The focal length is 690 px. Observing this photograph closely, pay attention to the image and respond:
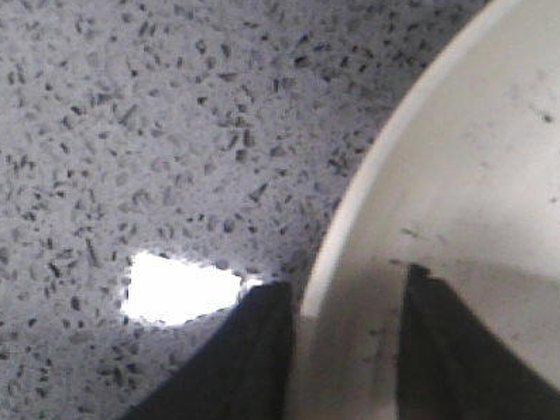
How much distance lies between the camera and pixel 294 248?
0.135 metres

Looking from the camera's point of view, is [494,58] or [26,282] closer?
[494,58]

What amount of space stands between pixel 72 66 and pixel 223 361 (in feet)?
0.253

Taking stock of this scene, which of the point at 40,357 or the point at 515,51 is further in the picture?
the point at 40,357

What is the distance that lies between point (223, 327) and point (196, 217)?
4.1cm

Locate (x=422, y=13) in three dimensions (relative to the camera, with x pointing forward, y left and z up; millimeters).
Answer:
(130, -27, 38)

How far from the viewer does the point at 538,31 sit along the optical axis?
118mm

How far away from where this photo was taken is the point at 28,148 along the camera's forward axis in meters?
0.143

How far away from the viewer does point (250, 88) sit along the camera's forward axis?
0.136 m

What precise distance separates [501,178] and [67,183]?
85 mm

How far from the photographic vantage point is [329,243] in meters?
0.123

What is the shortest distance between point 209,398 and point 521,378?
3.7 centimetres

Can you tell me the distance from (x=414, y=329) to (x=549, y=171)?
0.043 meters

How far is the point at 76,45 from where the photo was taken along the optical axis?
14.0 centimetres

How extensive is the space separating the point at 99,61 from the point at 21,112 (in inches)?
0.73

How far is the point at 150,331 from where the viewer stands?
0.140 metres

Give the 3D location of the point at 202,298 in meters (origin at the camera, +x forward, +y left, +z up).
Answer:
(0.138, 0.015, -0.017)

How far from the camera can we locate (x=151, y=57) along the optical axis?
0.454 feet

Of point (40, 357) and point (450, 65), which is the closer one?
point (450, 65)

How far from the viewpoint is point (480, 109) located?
4.87 inches

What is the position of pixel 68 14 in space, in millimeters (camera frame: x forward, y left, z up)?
(141, 42, 39)
